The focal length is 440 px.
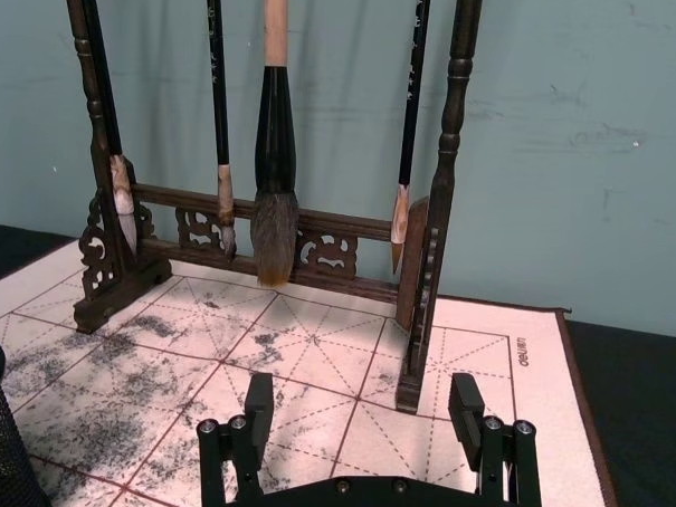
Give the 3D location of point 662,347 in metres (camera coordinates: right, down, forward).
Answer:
(0.255, 0.074, 0.338)

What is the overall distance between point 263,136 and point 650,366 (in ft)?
1.052

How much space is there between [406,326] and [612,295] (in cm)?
20.8

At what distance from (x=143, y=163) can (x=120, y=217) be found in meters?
0.142

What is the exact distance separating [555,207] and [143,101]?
1.290 feet

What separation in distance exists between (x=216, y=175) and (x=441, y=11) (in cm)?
25.3

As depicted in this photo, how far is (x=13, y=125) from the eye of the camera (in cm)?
45.9

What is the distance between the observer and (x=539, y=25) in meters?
0.313

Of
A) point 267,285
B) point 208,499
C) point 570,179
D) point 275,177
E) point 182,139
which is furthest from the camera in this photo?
point 182,139

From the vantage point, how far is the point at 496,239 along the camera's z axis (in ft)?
1.265

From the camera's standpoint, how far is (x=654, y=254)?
0.356m

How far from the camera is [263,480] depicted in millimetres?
237

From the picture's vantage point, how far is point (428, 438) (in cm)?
26.3

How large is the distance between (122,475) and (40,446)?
5.7cm

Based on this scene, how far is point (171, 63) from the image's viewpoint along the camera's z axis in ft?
1.321

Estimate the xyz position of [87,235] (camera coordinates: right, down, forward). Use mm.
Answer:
(-192, -14, 337)

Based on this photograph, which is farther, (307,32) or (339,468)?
(307,32)

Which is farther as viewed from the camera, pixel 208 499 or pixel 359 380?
pixel 359 380

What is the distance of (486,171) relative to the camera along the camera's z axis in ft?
1.198

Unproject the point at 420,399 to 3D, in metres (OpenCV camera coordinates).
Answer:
(0.055, 0.097, 0.291)

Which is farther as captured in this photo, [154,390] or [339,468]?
[154,390]

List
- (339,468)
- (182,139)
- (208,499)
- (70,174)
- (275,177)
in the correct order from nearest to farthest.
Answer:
(208,499)
(339,468)
(275,177)
(182,139)
(70,174)

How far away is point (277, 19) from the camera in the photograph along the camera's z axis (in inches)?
9.39
